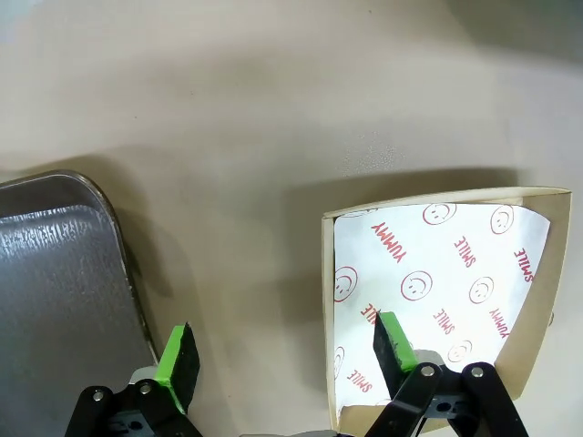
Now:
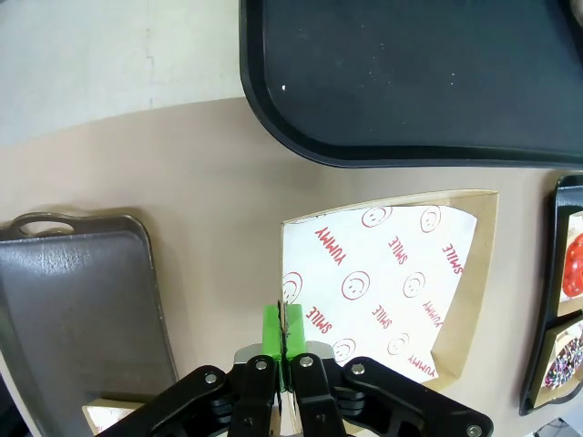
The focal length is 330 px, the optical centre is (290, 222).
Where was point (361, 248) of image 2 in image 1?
moved
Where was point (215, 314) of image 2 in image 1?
[265, 356]
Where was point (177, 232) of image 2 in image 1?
[182, 202]
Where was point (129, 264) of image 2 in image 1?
[93, 269]
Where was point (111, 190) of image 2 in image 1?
[52, 126]
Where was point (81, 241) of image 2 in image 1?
[11, 229]
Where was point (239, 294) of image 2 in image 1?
[313, 321]
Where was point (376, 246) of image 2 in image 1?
moved
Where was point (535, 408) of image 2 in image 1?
out of view
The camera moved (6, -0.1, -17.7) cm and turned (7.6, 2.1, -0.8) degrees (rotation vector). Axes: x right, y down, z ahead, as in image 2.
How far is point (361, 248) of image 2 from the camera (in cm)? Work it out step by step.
Same point in image 1: it moved, so can't triangulate
Estimated depth: about 15.8 cm
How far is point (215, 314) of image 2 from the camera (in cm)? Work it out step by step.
Same point in image 1: (265, 356)
Lens distortion: too large to triangulate
Estimated depth: about 34.2 cm
